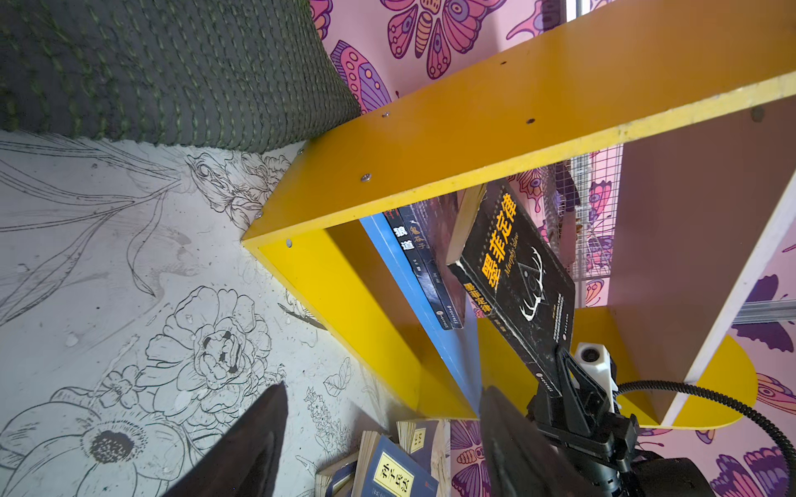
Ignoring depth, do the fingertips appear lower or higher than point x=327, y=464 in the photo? Higher.
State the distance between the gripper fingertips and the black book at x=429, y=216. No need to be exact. Approximately 21 centimeters.
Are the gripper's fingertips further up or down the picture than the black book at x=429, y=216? Down.
